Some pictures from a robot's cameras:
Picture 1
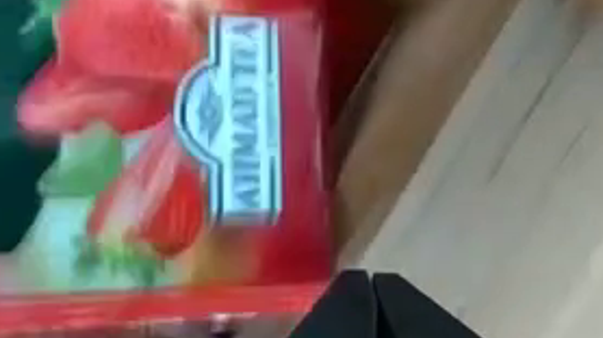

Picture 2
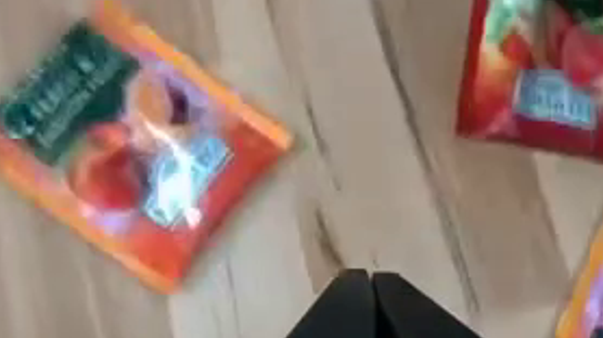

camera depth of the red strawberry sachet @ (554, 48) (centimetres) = 21.2
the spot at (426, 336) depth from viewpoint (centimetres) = 8.1
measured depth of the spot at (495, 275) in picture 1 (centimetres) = 17.9
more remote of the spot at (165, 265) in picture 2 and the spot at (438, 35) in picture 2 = spot at (438, 35) in picture 2
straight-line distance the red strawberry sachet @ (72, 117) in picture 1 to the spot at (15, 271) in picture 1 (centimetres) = 2.4
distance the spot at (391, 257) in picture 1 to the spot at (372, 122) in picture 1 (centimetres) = 6.2
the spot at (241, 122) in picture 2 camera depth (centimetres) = 22.7
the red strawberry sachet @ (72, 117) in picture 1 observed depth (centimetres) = 10.6
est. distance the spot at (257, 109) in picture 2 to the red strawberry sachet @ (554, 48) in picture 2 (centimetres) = 9.5
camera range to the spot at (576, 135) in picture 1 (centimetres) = 17.4
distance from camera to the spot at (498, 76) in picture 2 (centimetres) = 20.6
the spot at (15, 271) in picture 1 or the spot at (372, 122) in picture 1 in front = spot at (15, 271) in picture 1
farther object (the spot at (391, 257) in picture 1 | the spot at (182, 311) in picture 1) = spot at (391, 257) in picture 1
